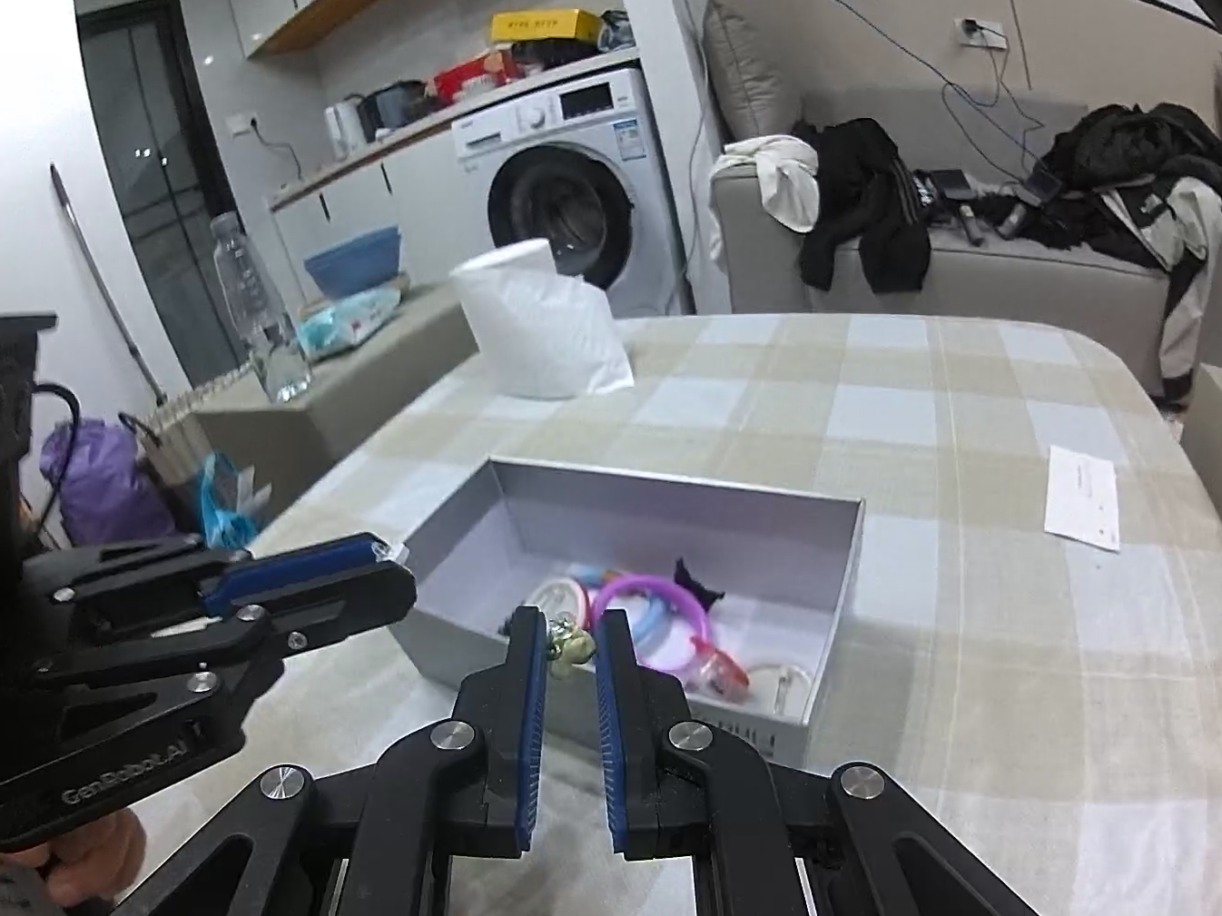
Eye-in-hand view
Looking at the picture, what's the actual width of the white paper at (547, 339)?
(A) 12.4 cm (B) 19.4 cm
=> A
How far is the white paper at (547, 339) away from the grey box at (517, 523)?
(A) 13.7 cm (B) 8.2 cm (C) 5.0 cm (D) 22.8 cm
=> D
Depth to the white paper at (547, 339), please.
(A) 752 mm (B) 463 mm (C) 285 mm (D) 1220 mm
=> B
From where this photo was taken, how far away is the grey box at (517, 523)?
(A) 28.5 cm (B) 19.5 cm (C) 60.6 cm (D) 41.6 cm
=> A
